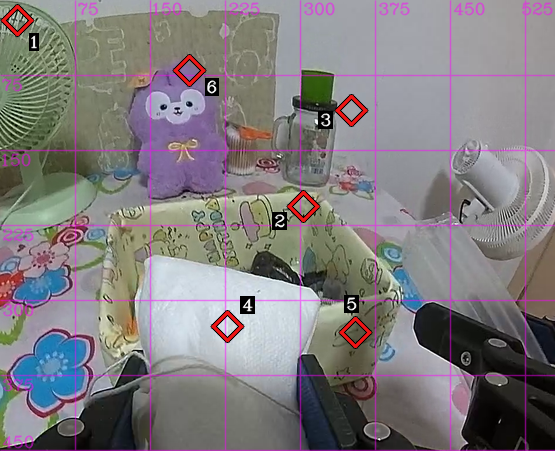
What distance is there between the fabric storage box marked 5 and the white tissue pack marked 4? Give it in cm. 14.6 cm
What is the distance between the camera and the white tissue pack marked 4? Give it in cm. 10.3 cm
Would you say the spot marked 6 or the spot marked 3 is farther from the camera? the spot marked 3
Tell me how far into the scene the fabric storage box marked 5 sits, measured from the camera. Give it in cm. 22.6 cm
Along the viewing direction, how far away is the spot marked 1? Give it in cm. 27.0 cm
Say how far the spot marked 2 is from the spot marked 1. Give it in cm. 37.5 cm
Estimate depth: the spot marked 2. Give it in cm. 34.4 cm
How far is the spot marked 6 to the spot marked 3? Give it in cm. 33.3 cm
